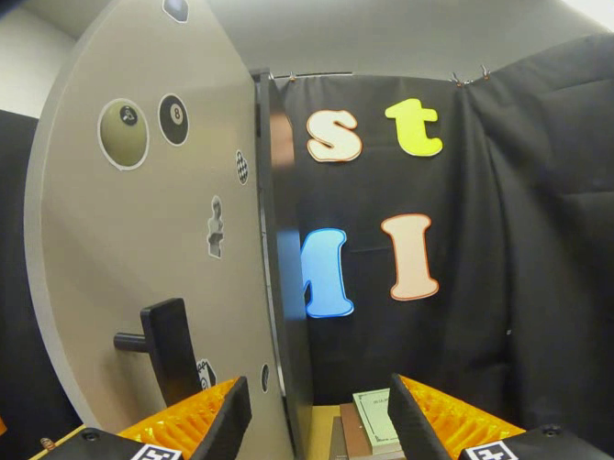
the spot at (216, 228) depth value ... 264 mm
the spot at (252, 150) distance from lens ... 403 mm
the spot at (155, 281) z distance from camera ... 161 mm
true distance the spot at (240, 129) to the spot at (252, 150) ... 54 mm
